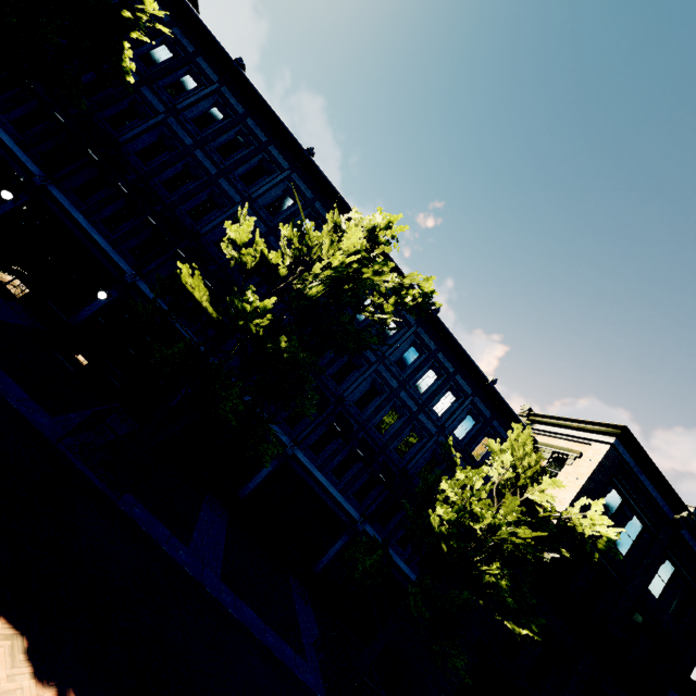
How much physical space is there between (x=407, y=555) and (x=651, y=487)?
1209cm

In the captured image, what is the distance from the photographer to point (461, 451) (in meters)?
18.6

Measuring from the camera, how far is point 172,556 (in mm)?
8688

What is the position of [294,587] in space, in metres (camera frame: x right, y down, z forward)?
(-2.19, 9.76, 14.16)

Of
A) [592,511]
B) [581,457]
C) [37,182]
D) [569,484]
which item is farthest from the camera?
[581,457]

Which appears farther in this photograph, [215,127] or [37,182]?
[215,127]

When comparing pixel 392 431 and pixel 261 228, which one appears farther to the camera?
pixel 392 431

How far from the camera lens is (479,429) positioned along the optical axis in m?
19.1

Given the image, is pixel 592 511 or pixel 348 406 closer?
pixel 592 511

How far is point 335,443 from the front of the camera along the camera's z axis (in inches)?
665

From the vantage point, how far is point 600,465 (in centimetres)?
1573

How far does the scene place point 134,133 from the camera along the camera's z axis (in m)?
15.2

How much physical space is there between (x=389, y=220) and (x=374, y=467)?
11.8 meters

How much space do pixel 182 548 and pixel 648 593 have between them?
68.5 feet

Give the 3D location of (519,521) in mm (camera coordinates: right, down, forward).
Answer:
(5526, 5596, 11227)

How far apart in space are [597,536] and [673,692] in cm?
802

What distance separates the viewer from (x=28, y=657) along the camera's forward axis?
4531 mm

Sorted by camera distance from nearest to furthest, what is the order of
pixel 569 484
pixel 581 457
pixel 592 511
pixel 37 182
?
1. pixel 592 511
2. pixel 37 182
3. pixel 569 484
4. pixel 581 457

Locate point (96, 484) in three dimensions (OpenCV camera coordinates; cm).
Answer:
(-604, 328, 835)

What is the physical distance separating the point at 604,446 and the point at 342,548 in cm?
1313

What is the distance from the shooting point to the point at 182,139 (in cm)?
1577

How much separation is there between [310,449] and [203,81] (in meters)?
18.1

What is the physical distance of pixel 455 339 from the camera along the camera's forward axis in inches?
720
